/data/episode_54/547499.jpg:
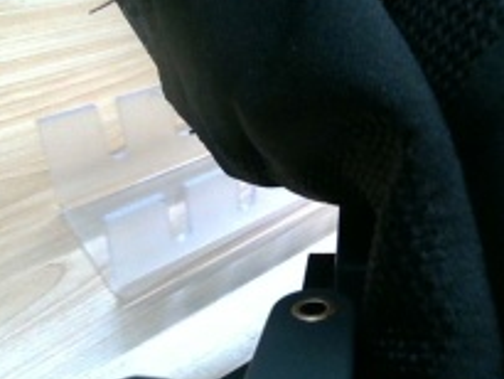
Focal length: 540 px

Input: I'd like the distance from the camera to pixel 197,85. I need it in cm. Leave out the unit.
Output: 8
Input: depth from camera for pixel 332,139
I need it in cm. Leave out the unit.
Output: 7
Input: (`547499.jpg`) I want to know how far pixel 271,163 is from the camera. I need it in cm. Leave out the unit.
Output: 9
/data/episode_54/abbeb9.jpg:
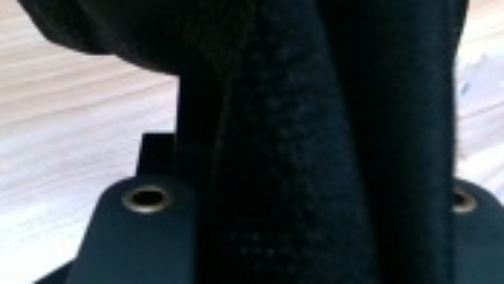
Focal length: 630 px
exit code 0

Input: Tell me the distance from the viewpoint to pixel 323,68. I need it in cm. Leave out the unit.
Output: 6
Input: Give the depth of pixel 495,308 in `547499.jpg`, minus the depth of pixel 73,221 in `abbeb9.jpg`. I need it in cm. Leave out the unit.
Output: -35
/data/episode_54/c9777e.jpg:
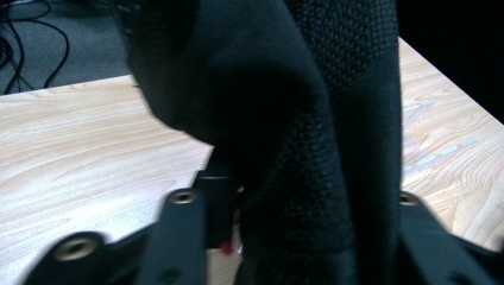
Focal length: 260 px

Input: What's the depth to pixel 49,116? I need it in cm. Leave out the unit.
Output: 31
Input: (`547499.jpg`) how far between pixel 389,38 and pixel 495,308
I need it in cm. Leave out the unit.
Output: 4
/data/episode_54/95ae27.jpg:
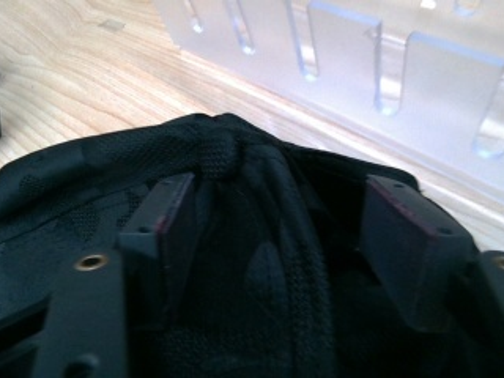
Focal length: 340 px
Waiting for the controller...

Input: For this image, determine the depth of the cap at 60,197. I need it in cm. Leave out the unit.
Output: 12
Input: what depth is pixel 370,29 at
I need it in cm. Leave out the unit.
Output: 12
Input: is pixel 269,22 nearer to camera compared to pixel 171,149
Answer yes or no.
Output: no
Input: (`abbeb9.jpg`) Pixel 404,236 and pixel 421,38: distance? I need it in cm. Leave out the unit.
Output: 2
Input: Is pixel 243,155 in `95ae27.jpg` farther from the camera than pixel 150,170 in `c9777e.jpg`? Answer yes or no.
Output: no
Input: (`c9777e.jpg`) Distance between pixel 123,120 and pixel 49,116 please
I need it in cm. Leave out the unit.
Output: 8
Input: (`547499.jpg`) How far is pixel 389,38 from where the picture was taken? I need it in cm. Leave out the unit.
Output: 6
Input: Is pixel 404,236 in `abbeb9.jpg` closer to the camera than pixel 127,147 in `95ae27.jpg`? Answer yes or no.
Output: yes
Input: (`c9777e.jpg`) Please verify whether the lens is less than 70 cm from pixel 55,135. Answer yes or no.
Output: yes
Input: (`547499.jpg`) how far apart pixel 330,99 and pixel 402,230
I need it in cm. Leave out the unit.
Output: 2
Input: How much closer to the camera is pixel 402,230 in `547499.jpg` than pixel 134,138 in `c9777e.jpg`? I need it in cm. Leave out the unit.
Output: 30
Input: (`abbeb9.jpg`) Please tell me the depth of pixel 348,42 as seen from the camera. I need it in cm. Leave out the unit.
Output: 6
